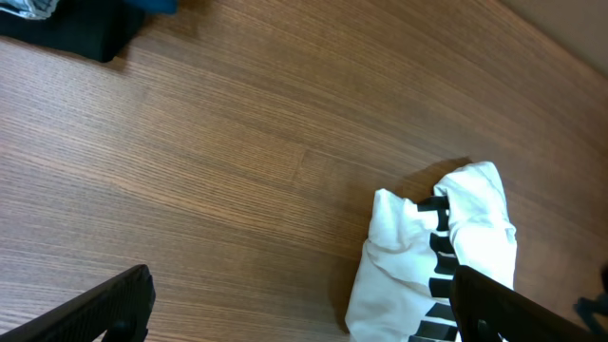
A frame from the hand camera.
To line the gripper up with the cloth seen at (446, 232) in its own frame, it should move 16.0 cm right and 14.1 cm down.
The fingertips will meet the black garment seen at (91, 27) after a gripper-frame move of 17.0 cm left, 6.9 cm up and 19.9 cm forward.
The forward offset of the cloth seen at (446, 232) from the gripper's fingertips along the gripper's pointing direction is 21.0 cm.
